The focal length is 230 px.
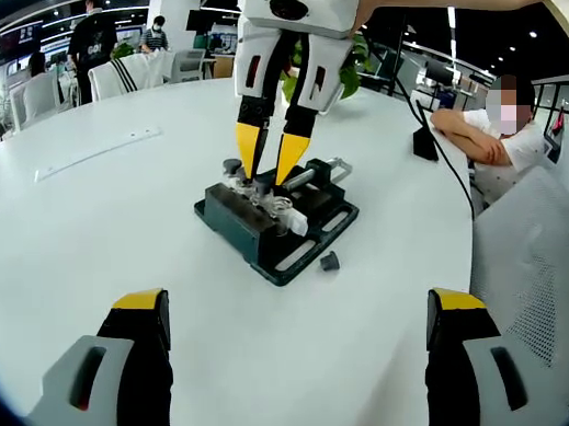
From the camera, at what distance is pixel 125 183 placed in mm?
279

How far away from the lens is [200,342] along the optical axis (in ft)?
0.480

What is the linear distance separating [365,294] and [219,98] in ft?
2.473

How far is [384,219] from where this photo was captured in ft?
0.956

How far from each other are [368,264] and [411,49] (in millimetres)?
6489

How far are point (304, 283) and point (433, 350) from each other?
14.4 cm

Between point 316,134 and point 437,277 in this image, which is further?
point 316,134

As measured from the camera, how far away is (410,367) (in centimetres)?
13.9

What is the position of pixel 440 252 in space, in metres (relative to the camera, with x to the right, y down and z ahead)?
(0.201, 0.056, 0.250)

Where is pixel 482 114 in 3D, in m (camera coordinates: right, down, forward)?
(0.801, -0.379, 0.615)

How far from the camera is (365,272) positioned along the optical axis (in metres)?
0.219

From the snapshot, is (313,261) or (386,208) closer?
(313,261)

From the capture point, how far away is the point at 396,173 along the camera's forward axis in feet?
1.347

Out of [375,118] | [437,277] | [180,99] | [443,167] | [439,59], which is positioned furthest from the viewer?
[439,59]

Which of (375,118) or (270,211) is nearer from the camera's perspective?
(270,211)

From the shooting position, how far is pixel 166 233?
0.224 metres

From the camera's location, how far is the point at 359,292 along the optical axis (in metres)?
0.199

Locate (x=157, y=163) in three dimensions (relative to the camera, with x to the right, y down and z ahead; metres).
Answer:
(-0.207, -0.076, 0.330)

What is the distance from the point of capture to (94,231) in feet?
0.664

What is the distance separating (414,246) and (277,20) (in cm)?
27.9

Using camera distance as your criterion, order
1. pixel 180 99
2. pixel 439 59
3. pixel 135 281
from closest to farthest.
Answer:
pixel 135 281 < pixel 180 99 < pixel 439 59

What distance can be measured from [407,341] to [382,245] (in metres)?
0.119

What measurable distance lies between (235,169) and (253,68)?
9.9 centimetres
